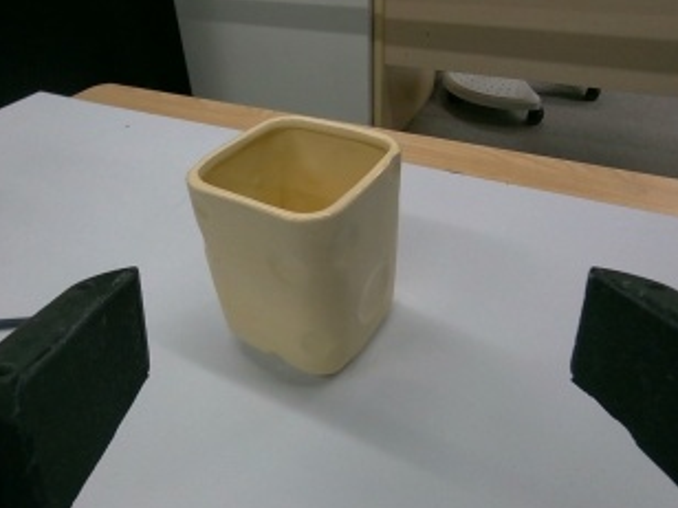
does pixel 670,40 exceed 2000 millimeters in distance from the camera
(Y/N)

N

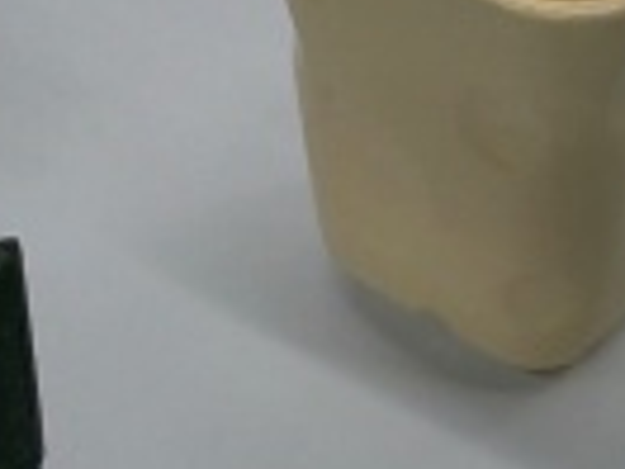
does pixel 580,206 exceed 100 millimeters in distance from the camera
(Y/N)

Y

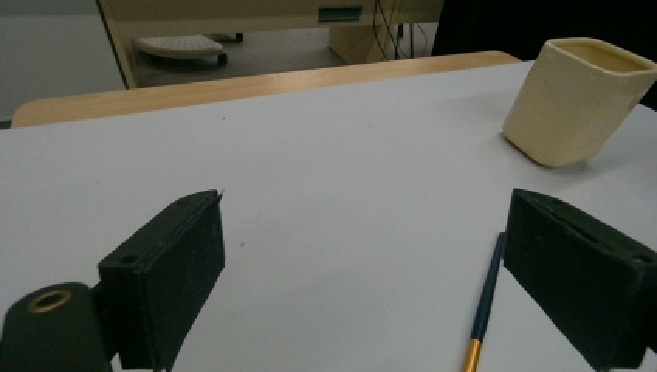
does pixel 261,354 exceed 250 millimeters in distance from the camera
(Y/N)

N

